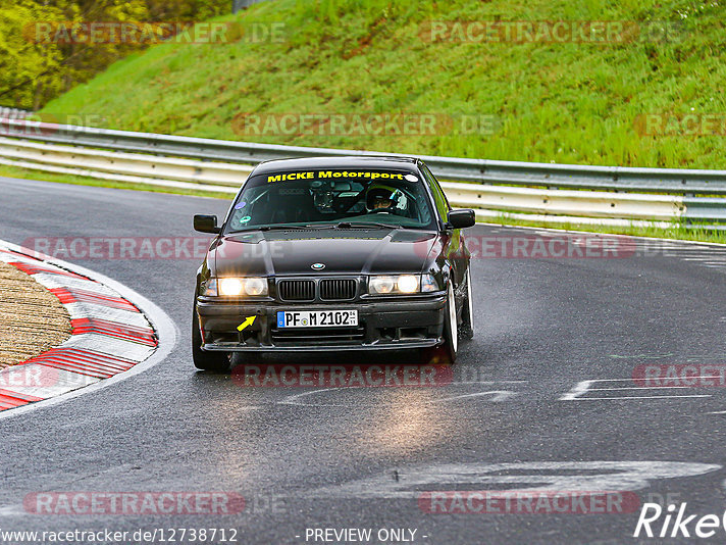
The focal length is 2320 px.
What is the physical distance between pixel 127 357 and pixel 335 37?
5280 cm

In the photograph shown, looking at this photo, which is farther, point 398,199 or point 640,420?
point 398,199

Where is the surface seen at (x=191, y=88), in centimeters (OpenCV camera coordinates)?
(-520, -557, 7012)

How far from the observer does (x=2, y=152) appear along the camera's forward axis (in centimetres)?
5462

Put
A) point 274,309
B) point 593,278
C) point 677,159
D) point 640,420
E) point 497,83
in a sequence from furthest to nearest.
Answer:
point 497,83
point 677,159
point 593,278
point 274,309
point 640,420

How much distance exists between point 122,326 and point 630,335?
442 centimetres

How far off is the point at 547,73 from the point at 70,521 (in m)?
48.8

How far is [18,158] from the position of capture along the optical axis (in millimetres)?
53524

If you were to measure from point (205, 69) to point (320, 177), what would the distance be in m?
53.8

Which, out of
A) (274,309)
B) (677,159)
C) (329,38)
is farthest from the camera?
(329,38)

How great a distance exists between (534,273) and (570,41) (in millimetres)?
34142

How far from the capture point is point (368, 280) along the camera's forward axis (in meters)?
16.2

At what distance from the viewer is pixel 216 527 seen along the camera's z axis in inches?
384

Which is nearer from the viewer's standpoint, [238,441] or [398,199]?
[238,441]

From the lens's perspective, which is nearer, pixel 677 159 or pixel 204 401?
pixel 204 401

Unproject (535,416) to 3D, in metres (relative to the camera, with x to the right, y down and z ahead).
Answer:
(1.03, 0.86, 13.79)

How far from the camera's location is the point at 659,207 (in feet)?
118

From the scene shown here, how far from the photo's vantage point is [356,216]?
61.2 ft

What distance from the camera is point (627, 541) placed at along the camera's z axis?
9274 mm

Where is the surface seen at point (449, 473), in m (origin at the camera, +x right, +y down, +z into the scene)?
(0.42, 0.98, 11.33)

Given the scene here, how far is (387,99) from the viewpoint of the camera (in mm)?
61407

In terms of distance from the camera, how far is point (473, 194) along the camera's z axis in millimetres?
40752

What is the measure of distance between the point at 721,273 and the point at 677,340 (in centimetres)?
816
